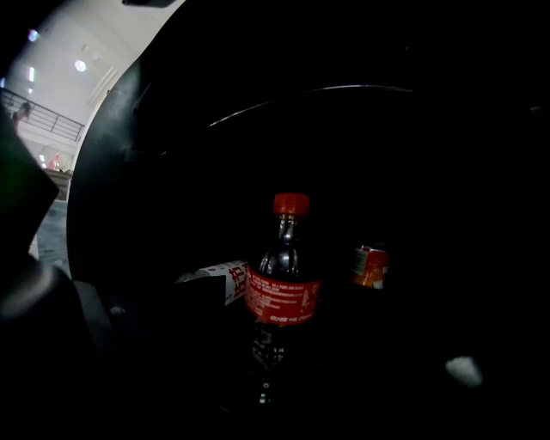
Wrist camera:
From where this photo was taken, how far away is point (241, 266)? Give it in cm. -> 19.3
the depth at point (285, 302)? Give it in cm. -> 8.6
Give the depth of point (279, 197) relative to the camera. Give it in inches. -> 4.4
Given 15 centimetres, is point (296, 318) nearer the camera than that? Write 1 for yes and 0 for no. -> 1
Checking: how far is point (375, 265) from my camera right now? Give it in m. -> 0.156
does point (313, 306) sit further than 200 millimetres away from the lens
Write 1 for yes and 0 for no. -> 0
